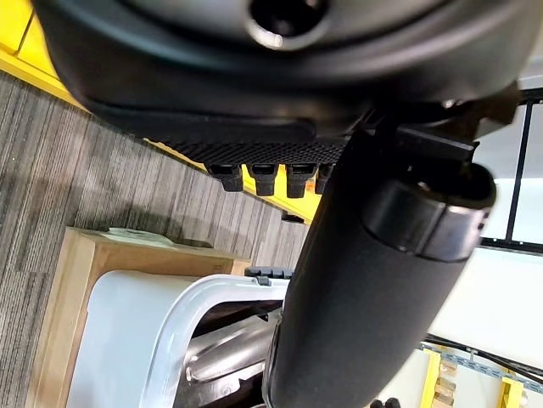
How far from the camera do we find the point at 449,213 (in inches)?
1.86

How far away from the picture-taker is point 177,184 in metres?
0.710

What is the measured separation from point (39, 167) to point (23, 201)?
72mm

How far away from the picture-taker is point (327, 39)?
40 millimetres

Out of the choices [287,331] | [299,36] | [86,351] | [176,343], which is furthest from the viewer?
[86,351]

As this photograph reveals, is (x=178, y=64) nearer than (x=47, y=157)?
Yes

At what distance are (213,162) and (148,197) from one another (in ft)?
2.108

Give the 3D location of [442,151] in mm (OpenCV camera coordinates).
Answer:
(32, -13, 52)

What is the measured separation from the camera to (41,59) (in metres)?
0.333

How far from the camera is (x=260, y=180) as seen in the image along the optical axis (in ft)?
0.505

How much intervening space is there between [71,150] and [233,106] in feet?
2.172

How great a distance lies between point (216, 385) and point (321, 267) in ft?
1.269

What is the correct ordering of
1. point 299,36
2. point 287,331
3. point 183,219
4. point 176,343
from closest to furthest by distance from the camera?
1. point 299,36
2. point 287,331
3. point 176,343
4. point 183,219

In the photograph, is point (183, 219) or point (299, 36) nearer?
point (299, 36)

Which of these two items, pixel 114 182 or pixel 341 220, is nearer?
pixel 341 220

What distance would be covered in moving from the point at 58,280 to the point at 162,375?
41.3 cm

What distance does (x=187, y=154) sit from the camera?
9.0 centimetres

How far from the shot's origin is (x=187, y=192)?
73.2 cm

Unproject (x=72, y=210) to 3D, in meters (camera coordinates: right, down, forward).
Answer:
(-0.448, -0.010, 0.549)

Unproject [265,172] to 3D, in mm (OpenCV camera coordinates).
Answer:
(-10, -24, 143)

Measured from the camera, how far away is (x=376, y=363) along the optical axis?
0.224ft

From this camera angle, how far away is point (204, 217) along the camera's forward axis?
30.64 inches
